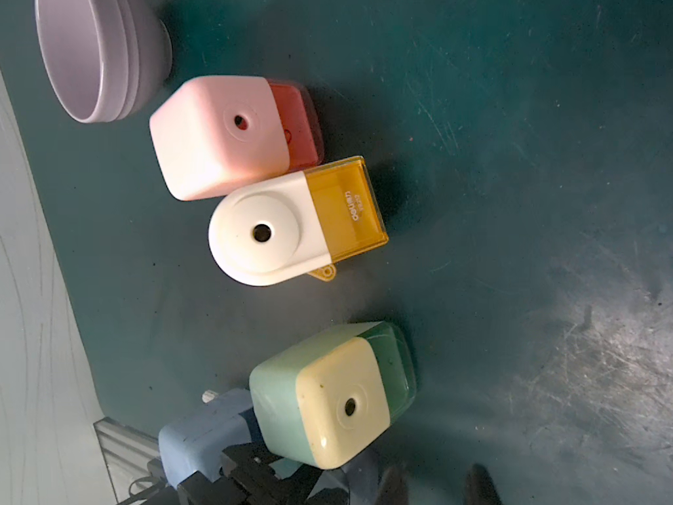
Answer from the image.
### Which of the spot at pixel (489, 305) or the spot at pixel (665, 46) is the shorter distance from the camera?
The spot at pixel (665, 46).

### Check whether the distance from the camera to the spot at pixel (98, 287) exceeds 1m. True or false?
False.

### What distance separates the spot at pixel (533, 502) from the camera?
About 0.240m.

